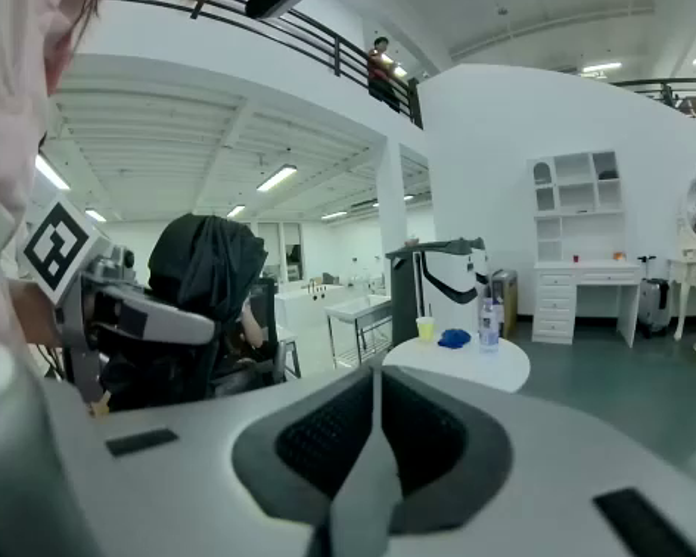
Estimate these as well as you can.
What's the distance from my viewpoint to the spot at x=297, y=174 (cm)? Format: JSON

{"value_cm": 379.3}

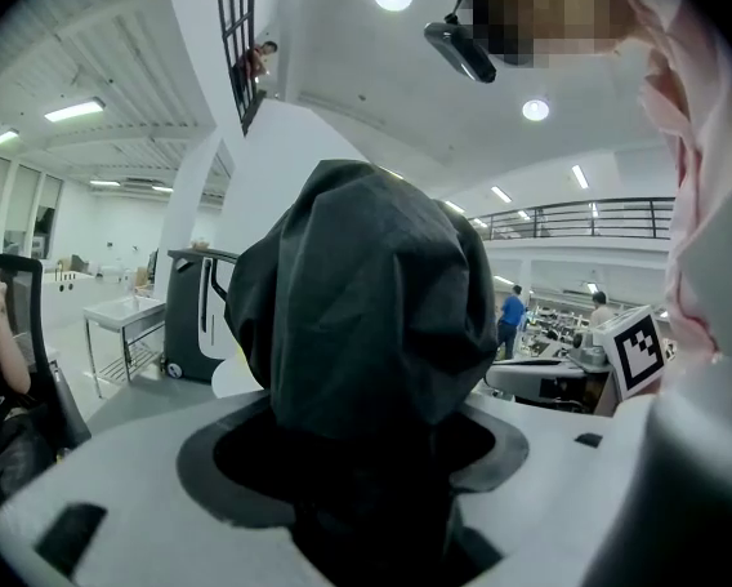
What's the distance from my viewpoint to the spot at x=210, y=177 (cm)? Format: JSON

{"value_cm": 290.0}

